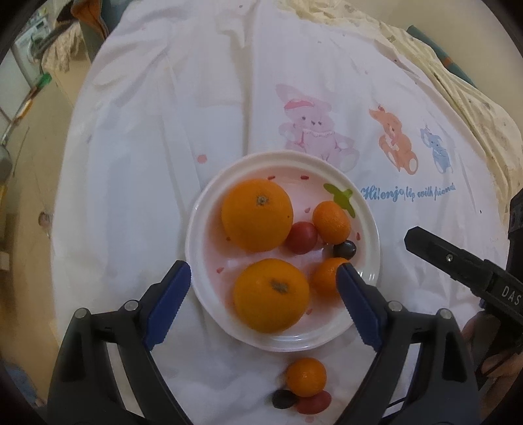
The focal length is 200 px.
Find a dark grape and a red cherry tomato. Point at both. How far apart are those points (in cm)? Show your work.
Dark grape: pixel (344, 249), depth ~ 19.5 cm
Red cherry tomato: pixel (301, 238), depth ~ 18.4 cm
Difference across the image ~ 5.1 cm
Depth difference = 19.5 - 18.4 = 1.1 cm
Distance = sqrt(difference across the image**2 + depth difference**2) = sqrt(5.1**2 + 1.1**2) = 5.2 cm
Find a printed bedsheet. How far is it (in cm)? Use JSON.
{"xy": [163, 131], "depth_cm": 19.3}
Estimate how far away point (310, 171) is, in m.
0.216
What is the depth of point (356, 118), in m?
0.275
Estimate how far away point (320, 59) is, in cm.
31.6
